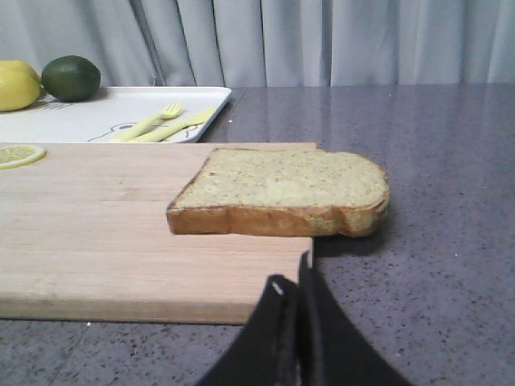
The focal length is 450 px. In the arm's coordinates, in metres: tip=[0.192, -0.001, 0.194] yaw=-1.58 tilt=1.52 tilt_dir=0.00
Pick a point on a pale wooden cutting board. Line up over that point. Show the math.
Pale wooden cutting board: pixel (109, 231)
Going straight down, the gripper lands: below the picture
Offset right in the picture ≈ -0.124 m
Offset up in the picture ≈ 0.161 m
Picture right, in the arm's axes = (cos(yaw), sin(yaw)) = (cos(-1.58), sin(-1.58)) = (-0.009, -1.000)
Picture up, in the arm's axes = (-sin(yaw), cos(yaw)) = (1.000, -0.009)
Move = offset right × picture right + offset up × picture up = -0.124 × (-0.009, -1.000) + 0.161 × (1.000, -0.009) = (0.162, 0.123) m
Goal = tip + move = (0.192, -0.001) + (0.162, 0.123) = (0.354, 0.122) m
Distance to move = √(0.162² + 0.123²) = 0.203 m
Already lined up (within 0.02 m)? 0.203 ≥ 0.02, so no
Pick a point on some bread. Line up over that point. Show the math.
Bread: pixel (284, 192)
Going straight down, the gripper lands: below the picture
Offset right in the picture ≈ -0.010 m
Offset up in the picture ≈ 0.176 m
Picture right, in the arm's axes = (cos(yaw), sin(yaw)) = (cos(-1.58), sin(-1.58)) = (-0.009, -1.000)
Picture up, in the arm's axes = (-sin(yaw), cos(yaw)) = (1.000, -0.009)
Move = offset right × picture right + offset up × picture up = -0.010 × (-0.009, -1.000) + 0.176 × (1.000, -0.009) = (0.176, 0.008) m
Goal = tip + move = (0.192, -0.001) + (0.176, 0.008) = (0.368, 0.007) m
Distance to move = √(0.176² + 0.008²) = 0.176 m
Already lined up (within 0.02 m)? 0.176 ≥ 0.02, so no
